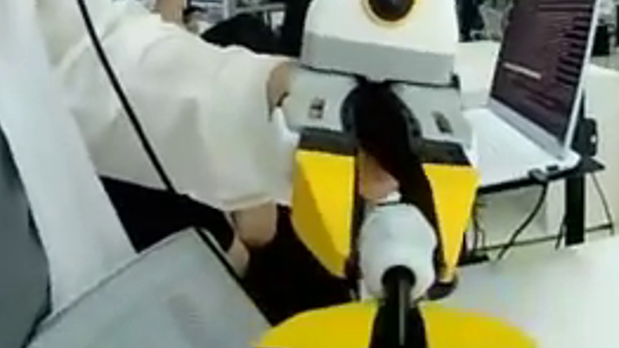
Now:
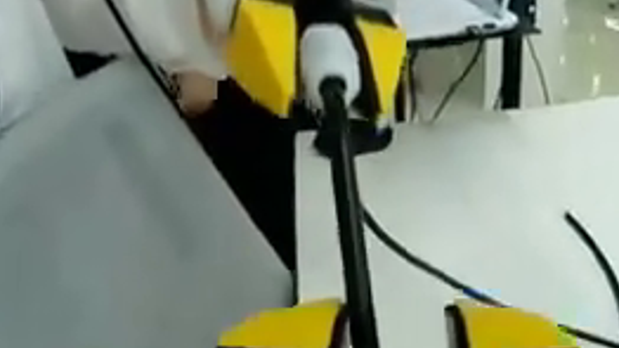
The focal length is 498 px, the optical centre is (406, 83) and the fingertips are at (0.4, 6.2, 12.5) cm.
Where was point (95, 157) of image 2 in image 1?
[155, 336]
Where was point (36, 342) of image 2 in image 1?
out of view
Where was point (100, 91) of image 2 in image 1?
[159, 269]
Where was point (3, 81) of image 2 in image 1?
[57, 268]
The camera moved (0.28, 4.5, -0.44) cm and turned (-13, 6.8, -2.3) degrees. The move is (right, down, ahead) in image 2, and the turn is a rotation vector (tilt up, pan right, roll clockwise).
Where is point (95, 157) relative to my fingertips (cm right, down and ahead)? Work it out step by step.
In image 1: (155, 336)
Lens distortion: too large to triangulate
Depth: about 25.7 cm
Right of the camera: about -18.8 cm
Down from the camera: about 4.5 cm
From the fingertips = (right, down, depth) - fingertips = (-18.8, 4.5, 25.7) - (0.4, 6.2, 12.5) = (-19.2, -1.7, 13.2) cm
If I closed now, would that point be between the fingertips? no
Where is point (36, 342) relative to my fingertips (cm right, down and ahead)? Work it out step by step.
In image 1: out of view, so can't triangulate
Depth: about 16.0 cm
Right of the camera: about -17.2 cm
Down from the camera: about 12.0 cm
From the fingertips = (right, down, depth) - fingertips = (-17.2, 12.0, 16.0) - (0.4, 6.2, 12.5) = (-17.6, 5.8, 3.5) cm
If I closed now, would that point be between the fingertips? no
